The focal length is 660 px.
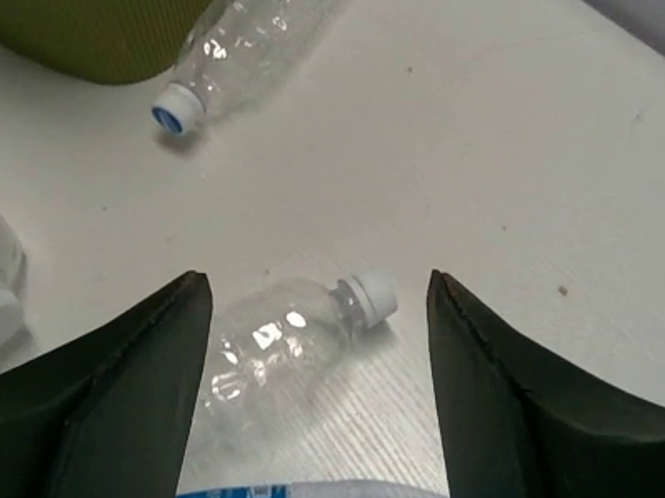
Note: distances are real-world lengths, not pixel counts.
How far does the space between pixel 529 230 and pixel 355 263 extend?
0.117 m

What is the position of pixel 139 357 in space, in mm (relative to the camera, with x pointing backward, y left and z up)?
(-101, 29, -16)

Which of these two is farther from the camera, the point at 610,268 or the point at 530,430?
the point at 610,268

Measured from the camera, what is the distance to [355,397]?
37.9cm

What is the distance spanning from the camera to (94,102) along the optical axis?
1.617 ft

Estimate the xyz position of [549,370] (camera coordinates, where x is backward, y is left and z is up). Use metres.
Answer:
(-0.090, -0.030, -0.017)

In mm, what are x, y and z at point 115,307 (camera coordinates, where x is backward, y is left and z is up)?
(-410, 135, -36)

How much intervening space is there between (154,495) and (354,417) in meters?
0.271

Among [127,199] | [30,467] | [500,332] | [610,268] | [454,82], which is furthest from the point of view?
[454,82]

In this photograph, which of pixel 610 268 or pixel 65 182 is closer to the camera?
pixel 610 268

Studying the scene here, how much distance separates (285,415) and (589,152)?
10.95 inches

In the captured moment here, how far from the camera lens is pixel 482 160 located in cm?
45.7

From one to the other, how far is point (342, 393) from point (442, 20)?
1.047 ft

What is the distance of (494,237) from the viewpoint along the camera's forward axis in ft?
1.403

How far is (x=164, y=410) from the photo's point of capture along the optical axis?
11.5cm

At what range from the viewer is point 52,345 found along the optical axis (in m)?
0.399

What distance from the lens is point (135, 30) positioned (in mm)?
462

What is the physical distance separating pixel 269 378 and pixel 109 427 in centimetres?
30.0

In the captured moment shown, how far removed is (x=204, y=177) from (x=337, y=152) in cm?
9.5

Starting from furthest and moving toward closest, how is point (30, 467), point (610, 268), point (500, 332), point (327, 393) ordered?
point (610, 268) → point (327, 393) → point (500, 332) → point (30, 467)

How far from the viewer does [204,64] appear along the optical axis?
1.477 ft

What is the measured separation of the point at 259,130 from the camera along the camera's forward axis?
1.560 feet

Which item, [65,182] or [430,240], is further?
[65,182]
